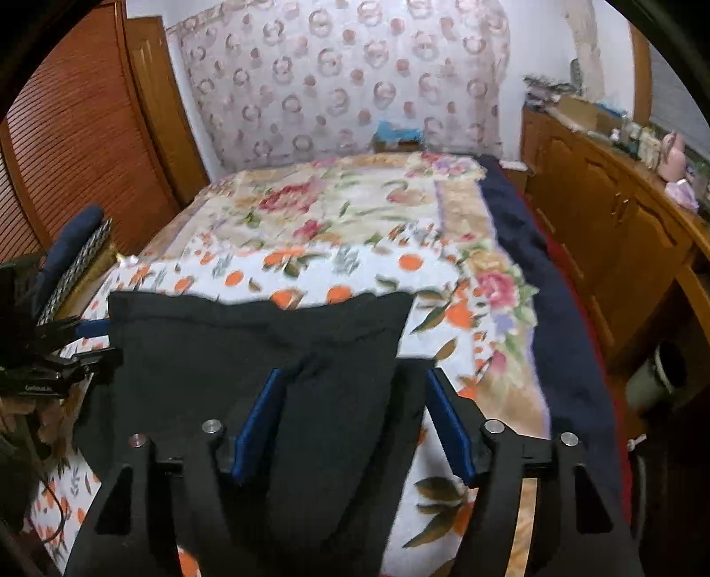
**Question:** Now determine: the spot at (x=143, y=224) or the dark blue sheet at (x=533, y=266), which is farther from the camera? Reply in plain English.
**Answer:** The spot at (x=143, y=224) is the more distant one.

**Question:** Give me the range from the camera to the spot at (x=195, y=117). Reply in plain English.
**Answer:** 1408 millimeters, roughly.

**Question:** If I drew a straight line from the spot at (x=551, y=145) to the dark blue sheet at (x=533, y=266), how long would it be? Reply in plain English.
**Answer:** Just about 1126 millimeters.

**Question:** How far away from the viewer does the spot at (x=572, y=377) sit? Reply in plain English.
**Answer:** The depth is 355 millimeters.

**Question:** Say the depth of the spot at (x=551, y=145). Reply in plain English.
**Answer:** Looks like 1064 millimeters.

